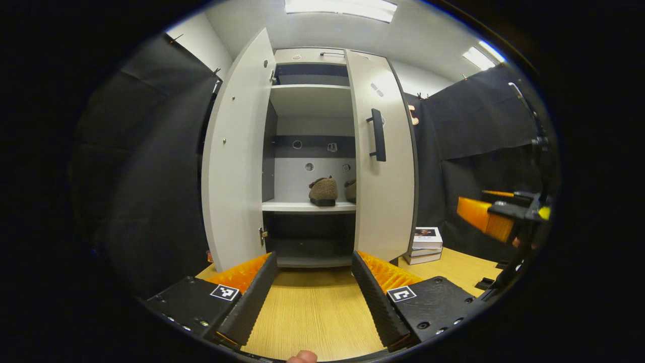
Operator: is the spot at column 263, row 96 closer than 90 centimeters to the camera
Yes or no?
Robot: yes
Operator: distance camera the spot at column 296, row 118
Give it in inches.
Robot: About 27 inches from the camera.
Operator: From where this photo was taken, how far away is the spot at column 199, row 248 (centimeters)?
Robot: Depth: 66 centimeters.
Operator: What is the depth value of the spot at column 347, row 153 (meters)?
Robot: I'd estimate 0.71 meters.
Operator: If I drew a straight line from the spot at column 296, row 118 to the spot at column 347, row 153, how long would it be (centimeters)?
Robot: Best guess: 30 centimeters.
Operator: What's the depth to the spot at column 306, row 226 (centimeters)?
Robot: Somewhere near 69 centimeters.
